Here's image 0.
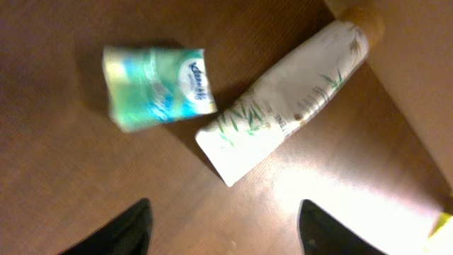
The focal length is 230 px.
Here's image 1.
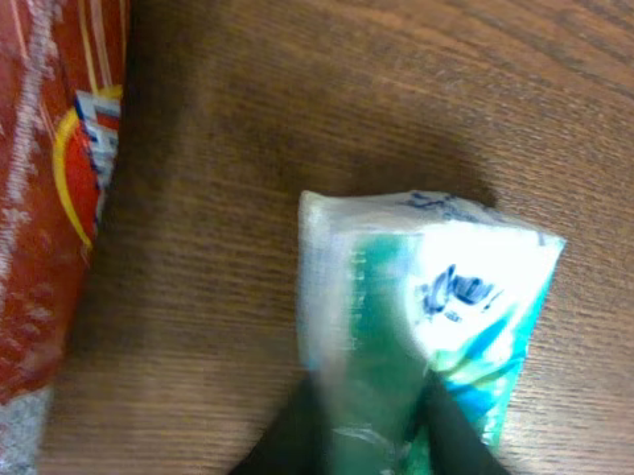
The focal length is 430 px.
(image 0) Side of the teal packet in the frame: left.
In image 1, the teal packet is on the right.
